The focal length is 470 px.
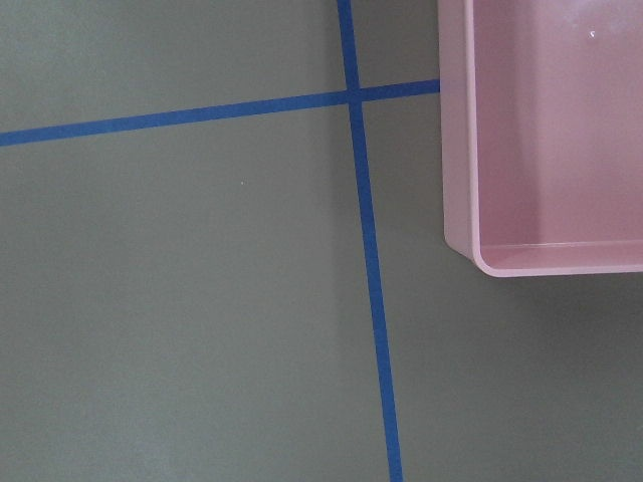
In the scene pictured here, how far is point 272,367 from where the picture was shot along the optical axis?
14.10 inches

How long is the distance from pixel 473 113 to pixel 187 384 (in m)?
0.279

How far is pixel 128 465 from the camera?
36.4cm

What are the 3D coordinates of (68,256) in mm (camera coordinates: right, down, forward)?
(-194, 10, 358)

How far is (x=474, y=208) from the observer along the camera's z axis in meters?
0.251

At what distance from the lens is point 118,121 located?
35.3 centimetres

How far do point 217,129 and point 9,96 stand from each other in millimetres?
161

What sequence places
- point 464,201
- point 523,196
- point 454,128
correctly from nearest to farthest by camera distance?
point 464,201
point 454,128
point 523,196

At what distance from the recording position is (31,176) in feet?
1.169

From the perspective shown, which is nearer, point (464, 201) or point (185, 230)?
point (464, 201)

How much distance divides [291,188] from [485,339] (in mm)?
186

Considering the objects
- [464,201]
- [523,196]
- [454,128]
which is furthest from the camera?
[523,196]

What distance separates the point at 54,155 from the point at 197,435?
241 millimetres

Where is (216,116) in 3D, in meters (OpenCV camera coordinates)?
(-0.079, -0.095, 0.352)

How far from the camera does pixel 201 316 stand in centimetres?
35.8

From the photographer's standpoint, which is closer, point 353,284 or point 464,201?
point 464,201

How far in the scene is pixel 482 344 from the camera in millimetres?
354

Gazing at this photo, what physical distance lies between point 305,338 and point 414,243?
0.110 m

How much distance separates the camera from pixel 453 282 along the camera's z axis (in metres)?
0.353

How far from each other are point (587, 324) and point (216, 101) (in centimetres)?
32.6

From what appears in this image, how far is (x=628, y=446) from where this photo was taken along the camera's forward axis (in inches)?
13.98

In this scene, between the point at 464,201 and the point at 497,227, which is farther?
the point at 497,227

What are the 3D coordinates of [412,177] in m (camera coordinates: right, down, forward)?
(0.068, -0.050, 0.350)
